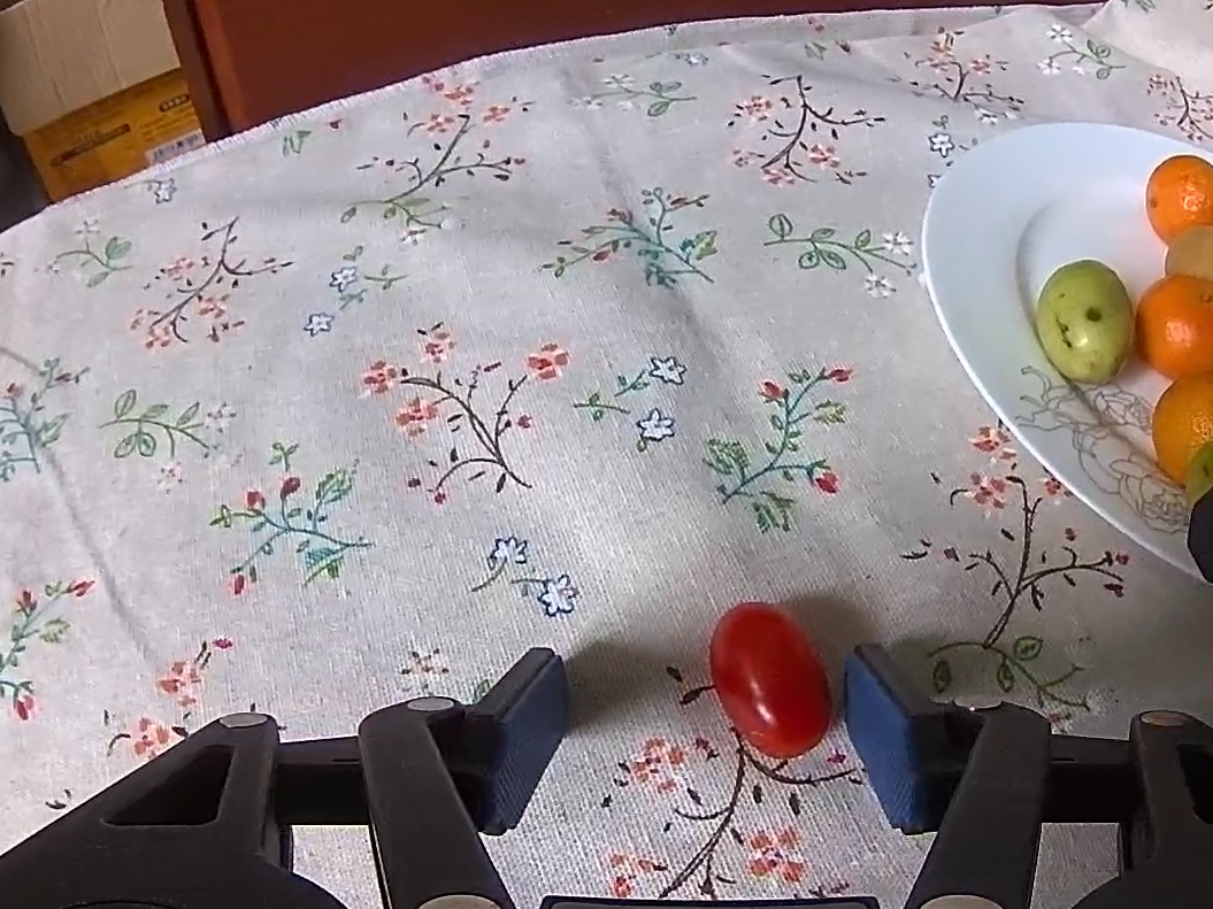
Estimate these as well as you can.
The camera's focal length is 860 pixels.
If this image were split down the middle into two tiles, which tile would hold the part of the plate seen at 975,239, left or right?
right
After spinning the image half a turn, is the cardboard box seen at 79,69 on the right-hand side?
yes
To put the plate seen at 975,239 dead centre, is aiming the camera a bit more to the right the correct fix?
yes
